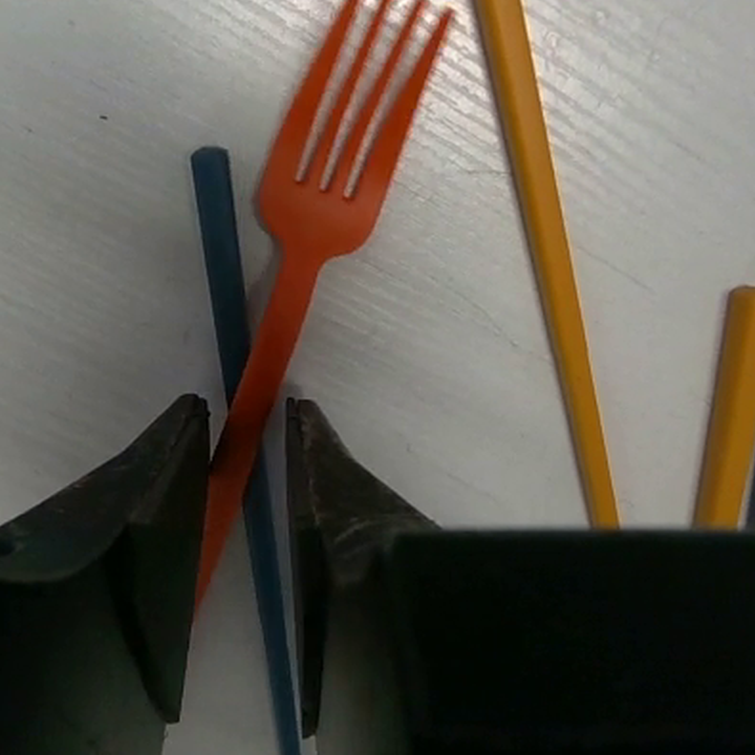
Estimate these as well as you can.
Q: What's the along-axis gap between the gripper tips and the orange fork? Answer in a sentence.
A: The approach depth from the fingertips to the orange fork is about 2.4 cm.
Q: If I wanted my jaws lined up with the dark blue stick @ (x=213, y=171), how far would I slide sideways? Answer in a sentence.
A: Seen from the wrist camera, the dark blue stick @ (x=213, y=171) is offset from the fingertips by 0.6 cm left.
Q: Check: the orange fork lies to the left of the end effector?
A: no
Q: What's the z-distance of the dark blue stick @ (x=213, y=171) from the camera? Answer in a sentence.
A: In this image, the depth of the dark blue stick @ (x=213, y=171) is roughly 13.8 cm.
